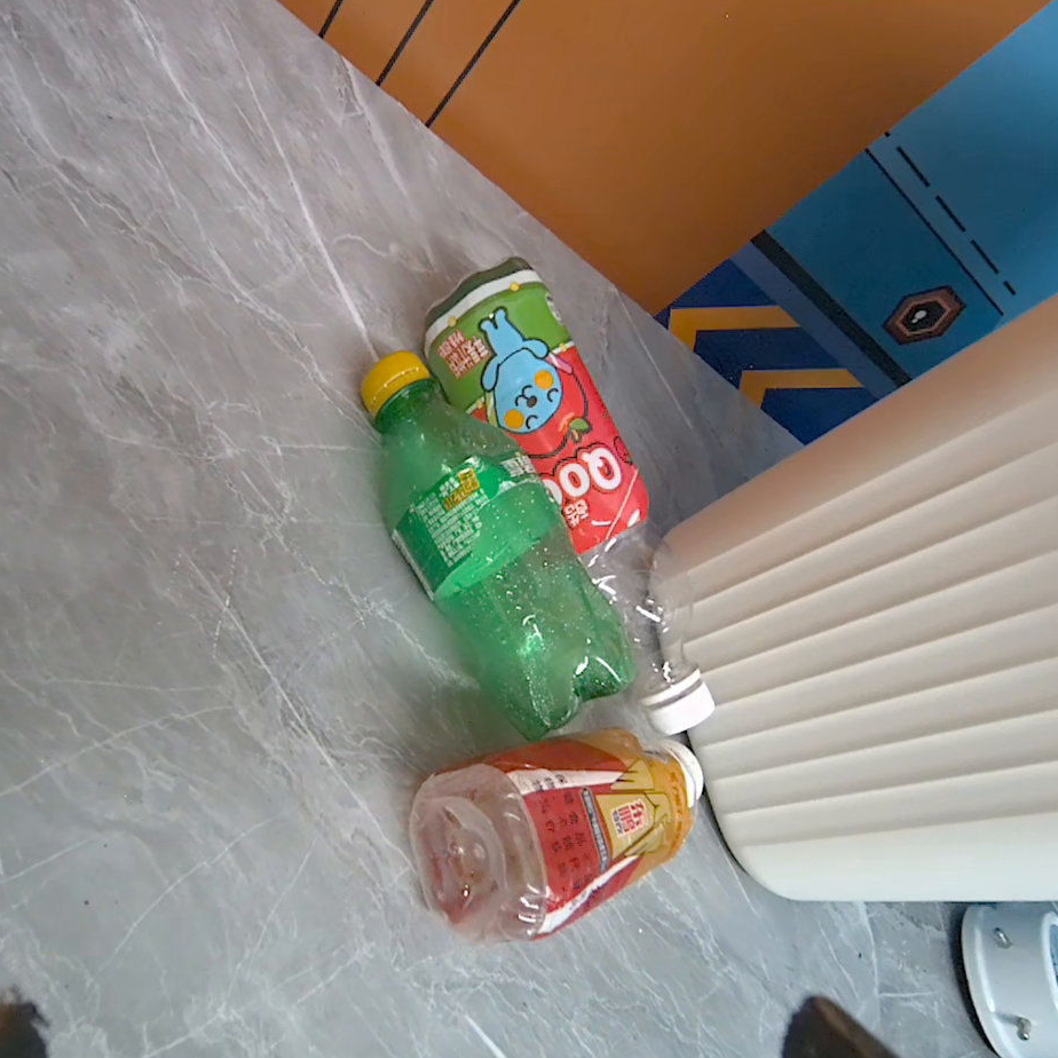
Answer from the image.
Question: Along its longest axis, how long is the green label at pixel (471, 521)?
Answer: around 2.3 inches

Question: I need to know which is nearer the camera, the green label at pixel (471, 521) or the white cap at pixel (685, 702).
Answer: the green label

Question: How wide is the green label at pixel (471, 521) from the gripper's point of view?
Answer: around 1.5 inches

